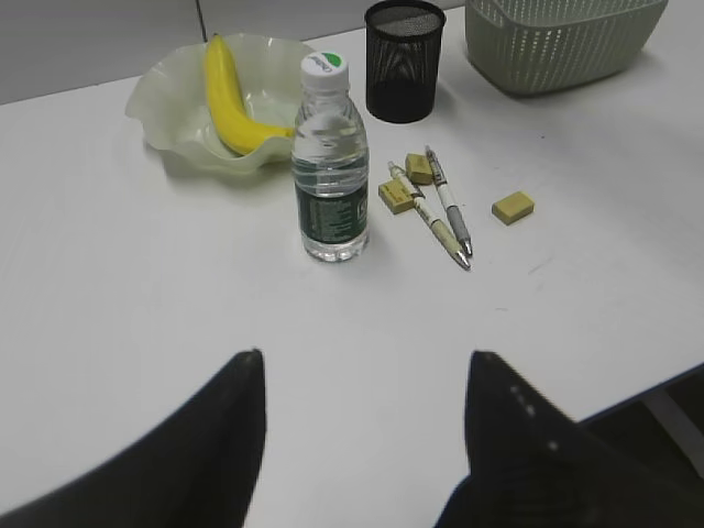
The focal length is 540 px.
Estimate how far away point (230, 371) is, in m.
0.104
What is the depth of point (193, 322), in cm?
41.5
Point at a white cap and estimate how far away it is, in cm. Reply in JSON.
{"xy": [323, 68], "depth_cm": 34.3}
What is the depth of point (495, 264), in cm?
45.2
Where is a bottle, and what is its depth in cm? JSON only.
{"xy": [331, 153], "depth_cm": 37.3}
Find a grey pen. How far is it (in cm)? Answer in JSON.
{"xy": [453, 213], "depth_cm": 48.5}
